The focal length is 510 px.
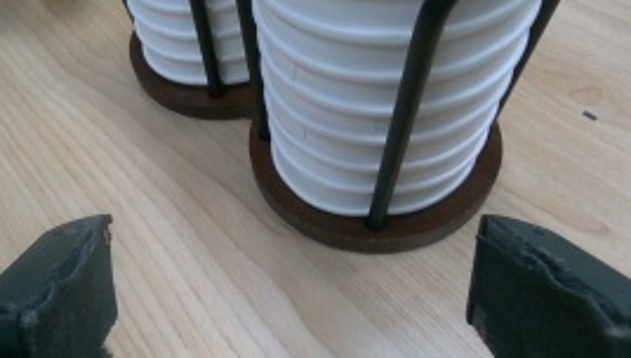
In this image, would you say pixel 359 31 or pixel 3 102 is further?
pixel 3 102

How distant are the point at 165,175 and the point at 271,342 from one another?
0.095 metres

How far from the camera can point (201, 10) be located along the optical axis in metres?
0.207

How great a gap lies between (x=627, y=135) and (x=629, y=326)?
0.201 meters

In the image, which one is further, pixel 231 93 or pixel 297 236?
pixel 231 93

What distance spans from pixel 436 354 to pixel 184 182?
0.422ft

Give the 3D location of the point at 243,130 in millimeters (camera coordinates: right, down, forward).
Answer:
(-35, -23, 248)

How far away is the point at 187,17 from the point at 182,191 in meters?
0.075

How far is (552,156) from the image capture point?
236mm

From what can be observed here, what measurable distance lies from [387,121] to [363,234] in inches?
2.24

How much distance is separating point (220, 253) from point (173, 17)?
0.102m

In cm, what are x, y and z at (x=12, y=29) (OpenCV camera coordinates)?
(-18.7, -9.3, 30.1)

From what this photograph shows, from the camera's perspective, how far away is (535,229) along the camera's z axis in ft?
0.313

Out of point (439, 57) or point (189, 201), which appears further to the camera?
point (189, 201)

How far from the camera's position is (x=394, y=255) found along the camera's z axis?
208mm

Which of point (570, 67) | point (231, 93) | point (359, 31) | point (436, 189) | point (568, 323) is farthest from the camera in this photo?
point (570, 67)

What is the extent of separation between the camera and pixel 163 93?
251mm

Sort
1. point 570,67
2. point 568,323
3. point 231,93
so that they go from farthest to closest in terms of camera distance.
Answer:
1. point 570,67
2. point 231,93
3. point 568,323

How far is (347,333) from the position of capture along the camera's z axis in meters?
0.189

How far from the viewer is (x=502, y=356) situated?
0.306ft

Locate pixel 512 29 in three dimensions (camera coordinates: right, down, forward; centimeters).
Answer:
(5.3, -4.1, 15.1)

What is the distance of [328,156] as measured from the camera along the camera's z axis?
0.181m

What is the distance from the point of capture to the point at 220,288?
20.0 centimetres
